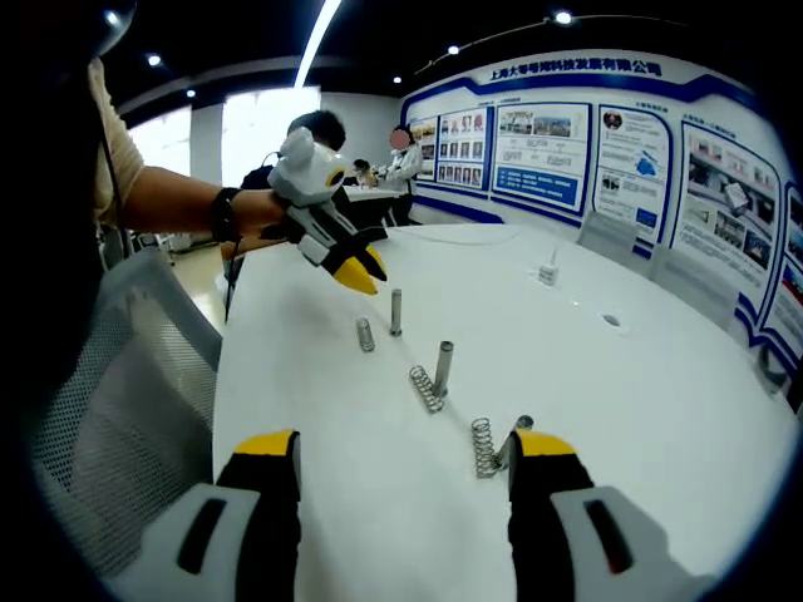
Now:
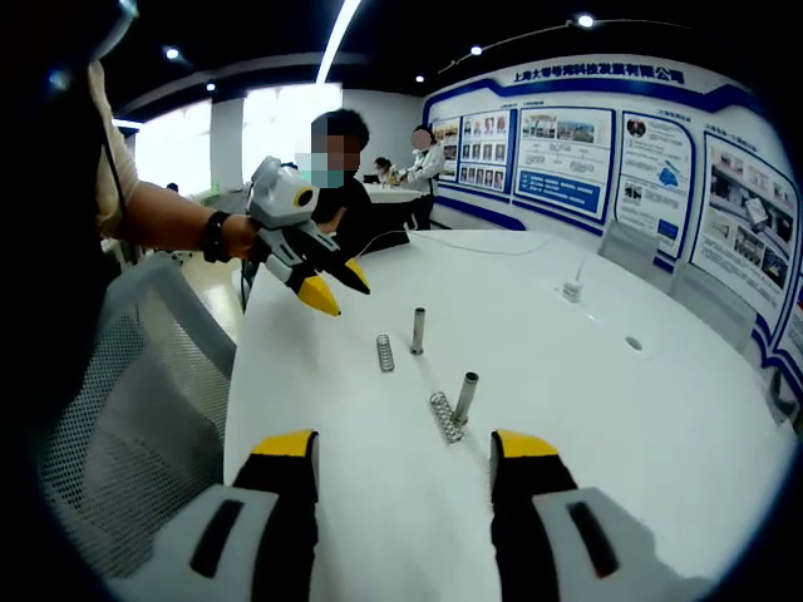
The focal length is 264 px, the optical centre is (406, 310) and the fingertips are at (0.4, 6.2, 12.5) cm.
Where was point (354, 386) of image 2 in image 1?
[336, 368]
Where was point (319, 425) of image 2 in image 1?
[301, 416]
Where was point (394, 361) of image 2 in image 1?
[374, 342]
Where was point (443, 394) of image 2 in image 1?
[421, 367]
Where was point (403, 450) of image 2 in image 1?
[385, 423]
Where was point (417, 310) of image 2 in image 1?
[393, 294]
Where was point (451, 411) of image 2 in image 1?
[430, 384]
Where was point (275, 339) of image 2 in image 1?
[260, 327]
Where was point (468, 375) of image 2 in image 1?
[443, 344]
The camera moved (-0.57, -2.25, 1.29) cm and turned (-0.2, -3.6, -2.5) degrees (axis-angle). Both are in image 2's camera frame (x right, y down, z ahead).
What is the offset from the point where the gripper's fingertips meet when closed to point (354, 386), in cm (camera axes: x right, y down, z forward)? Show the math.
Same point in image 1: (336, 368)
Lens distortion: too large to triangulate
Depth: about 25.8 cm
Right of the camera: about -5.3 cm
Down from the camera: about 7.8 cm
Offset = (right, down, depth) - fingertips = (-5.3, 7.8, 25.8) - (0.4, 6.2, 12.5) = (-5.7, 1.6, 13.3) cm
Between the fingers? no
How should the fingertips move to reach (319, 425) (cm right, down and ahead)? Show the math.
Same point in image 1: (301, 416)
Lens distortion: too large to triangulate
Depth: about 21.2 cm
Right of the camera: about -7.8 cm
Down from the camera: about 10.4 cm
Offset = (right, down, depth) - fingertips = (-7.8, 10.4, 21.2) - (0.4, 6.2, 12.5) = (-8.2, 4.2, 8.7) cm
Between the fingers? no
